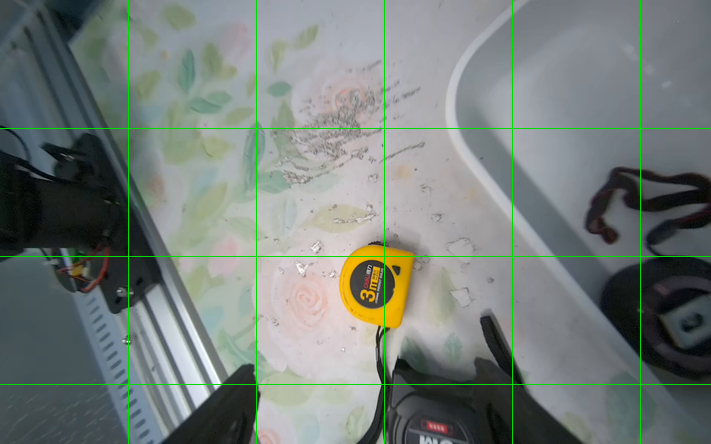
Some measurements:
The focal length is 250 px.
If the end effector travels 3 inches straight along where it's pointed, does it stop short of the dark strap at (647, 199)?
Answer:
Yes.
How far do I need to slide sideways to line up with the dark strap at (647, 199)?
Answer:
Right by 7.9 inches.
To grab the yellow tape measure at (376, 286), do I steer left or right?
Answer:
Right.
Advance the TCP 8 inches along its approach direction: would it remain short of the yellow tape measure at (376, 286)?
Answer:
No.
